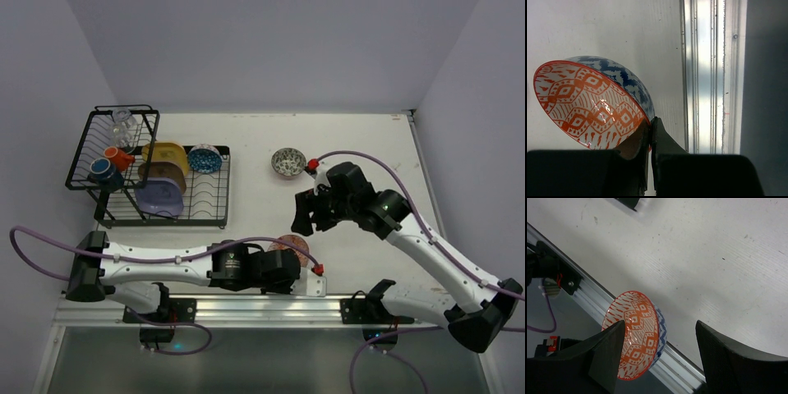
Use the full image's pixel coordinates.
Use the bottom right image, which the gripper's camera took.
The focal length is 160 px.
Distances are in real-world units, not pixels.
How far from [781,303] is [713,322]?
0.403 ft

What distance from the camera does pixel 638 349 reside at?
241mm

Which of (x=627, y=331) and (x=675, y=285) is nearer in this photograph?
(x=627, y=331)

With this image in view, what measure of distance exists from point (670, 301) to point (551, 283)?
1.285 feet

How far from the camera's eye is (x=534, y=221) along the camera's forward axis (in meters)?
0.49

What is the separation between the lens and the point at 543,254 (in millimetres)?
439

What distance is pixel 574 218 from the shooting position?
432 millimetres

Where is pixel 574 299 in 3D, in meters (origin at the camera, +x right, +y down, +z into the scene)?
(-0.254, 0.002, 0.468)

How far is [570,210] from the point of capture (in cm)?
43.3

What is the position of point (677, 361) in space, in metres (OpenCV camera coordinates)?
(0.038, 0.147, 0.371)

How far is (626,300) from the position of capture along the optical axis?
0.763 ft

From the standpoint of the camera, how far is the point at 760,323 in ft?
0.97

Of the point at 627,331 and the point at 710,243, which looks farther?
the point at 710,243

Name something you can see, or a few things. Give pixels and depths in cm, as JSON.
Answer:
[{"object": "bowl", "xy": [636, 335], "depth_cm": 24.7}]

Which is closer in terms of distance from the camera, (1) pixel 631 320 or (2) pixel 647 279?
(1) pixel 631 320

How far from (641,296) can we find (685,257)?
0.530 feet

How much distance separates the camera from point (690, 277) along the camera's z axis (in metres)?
0.33

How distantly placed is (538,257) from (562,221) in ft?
0.41
